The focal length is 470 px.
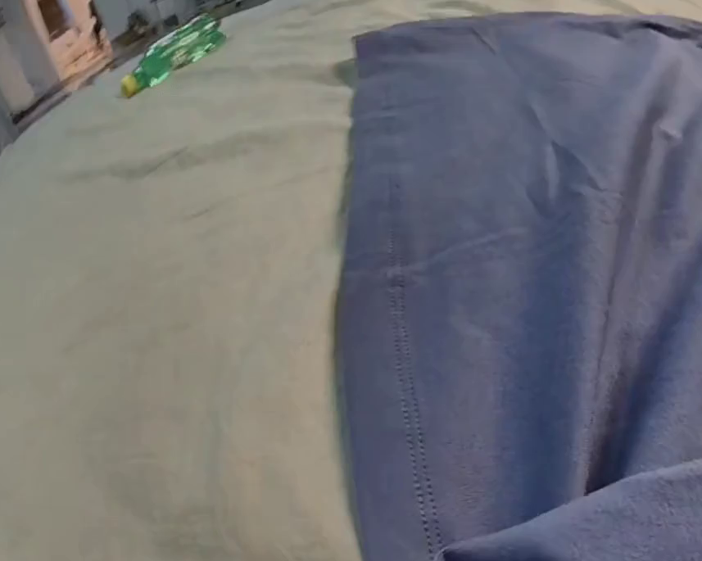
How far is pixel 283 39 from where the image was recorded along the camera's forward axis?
505 mm

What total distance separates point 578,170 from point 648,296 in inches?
2.77

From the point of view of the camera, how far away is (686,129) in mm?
196

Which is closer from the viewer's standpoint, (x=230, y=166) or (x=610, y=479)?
(x=610, y=479)

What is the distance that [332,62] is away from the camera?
14.67 inches

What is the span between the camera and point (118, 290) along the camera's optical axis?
22.6 centimetres

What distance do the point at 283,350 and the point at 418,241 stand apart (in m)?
0.063

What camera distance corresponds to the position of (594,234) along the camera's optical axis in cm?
14.9

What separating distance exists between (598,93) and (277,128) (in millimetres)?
190

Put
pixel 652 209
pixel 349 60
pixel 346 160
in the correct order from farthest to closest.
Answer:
pixel 349 60
pixel 346 160
pixel 652 209

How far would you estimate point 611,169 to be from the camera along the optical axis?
176 mm

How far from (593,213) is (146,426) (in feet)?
0.586

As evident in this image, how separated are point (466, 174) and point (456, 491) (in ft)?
0.450

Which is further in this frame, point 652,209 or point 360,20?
point 360,20

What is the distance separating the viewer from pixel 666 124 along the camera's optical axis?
0.202 m

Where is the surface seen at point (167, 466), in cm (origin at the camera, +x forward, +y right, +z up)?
(14.2, -6.4, -5.5)

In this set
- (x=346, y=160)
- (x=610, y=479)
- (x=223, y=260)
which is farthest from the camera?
(x=346, y=160)

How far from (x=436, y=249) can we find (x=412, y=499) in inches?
3.64

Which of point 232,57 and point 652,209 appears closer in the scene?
point 652,209

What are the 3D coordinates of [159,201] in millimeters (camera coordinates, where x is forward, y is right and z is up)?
(279, -118, 53)

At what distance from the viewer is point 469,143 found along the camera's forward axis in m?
0.217

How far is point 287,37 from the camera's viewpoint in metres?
0.510

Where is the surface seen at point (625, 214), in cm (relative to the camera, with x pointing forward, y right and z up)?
(15.6, 10.0, 3.0)
